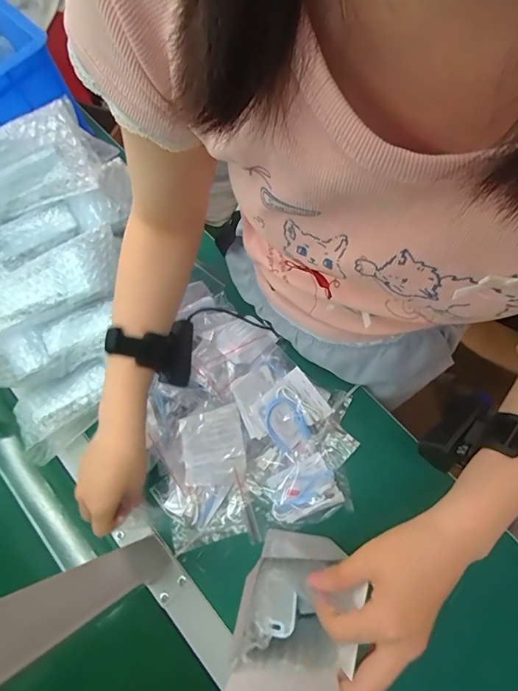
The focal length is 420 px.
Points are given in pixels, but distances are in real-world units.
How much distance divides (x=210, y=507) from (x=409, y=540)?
0.257 m

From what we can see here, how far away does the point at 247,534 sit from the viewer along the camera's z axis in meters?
0.480

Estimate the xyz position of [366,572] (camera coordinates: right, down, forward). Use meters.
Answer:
(0.073, 0.155, 0.283)

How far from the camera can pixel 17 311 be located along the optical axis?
43.9 centimetres

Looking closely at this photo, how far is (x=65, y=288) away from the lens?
0.441 m

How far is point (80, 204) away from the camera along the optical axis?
0.466m

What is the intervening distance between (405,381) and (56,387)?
0.409 m

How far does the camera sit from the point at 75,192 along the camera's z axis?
452mm

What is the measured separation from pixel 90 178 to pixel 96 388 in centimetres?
23.1

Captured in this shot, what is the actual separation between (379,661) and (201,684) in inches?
18.69

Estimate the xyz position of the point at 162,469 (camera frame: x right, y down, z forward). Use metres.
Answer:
(-0.113, 0.144, 0.483)

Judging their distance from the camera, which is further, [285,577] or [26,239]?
[26,239]

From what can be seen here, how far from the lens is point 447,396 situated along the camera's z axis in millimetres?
644

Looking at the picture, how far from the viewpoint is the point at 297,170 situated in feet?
0.650

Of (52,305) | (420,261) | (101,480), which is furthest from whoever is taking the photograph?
(52,305)

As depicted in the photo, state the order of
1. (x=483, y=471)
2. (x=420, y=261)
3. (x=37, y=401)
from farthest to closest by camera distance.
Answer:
(x=37, y=401), (x=483, y=471), (x=420, y=261)

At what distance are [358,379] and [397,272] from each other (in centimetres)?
25.8

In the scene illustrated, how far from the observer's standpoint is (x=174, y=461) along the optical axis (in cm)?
46.7

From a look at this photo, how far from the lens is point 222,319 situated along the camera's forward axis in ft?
1.726

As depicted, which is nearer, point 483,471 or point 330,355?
point 483,471

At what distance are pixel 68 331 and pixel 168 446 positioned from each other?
0.169 meters

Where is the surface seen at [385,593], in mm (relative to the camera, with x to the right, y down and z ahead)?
(81, 159, 267)

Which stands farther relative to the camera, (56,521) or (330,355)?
(56,521)
